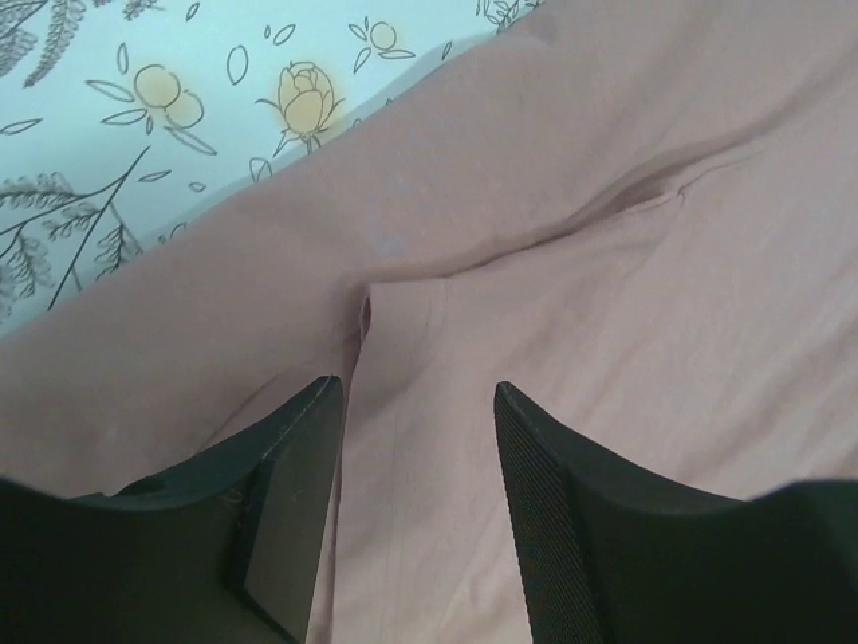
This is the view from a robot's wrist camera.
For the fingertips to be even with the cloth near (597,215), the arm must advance 0.077 metres.
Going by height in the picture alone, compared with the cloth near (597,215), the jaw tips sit lower.
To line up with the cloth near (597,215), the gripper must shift right.
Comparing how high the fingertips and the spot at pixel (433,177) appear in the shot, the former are lower.
